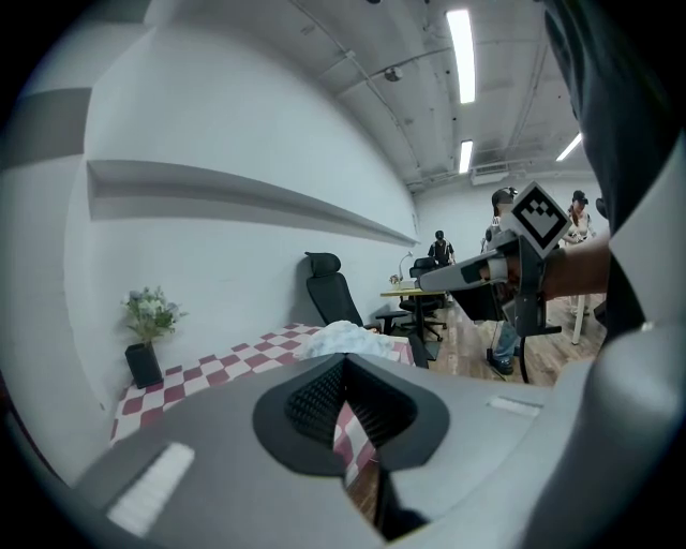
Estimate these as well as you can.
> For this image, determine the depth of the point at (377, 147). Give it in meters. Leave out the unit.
2.32
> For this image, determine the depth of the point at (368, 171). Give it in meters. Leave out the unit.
1.76
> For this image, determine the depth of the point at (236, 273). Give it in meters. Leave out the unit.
0.69
